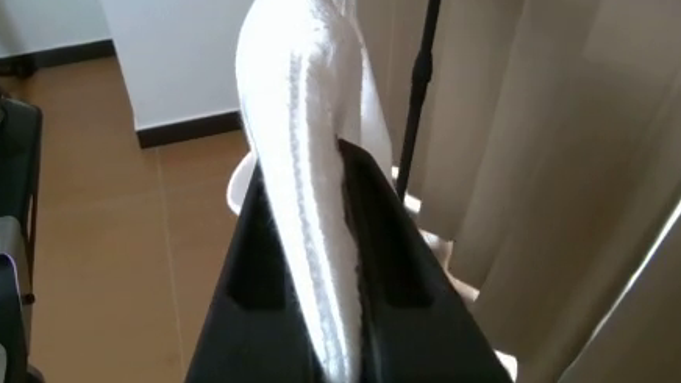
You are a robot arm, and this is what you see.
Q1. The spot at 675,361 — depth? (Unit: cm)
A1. It's 89.5 centimetres away.

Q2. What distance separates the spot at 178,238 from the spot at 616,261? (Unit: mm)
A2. approx 1273 millimetres

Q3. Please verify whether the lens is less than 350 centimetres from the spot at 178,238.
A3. Yep.

